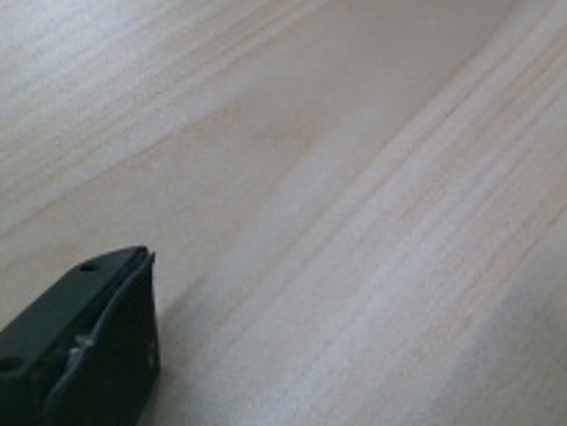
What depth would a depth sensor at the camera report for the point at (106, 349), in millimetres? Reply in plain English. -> That's 77 millimeters.
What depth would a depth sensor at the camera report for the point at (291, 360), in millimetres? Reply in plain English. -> That's 117 millimeters.
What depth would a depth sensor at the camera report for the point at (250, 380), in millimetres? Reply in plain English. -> That's 115 millimeters.
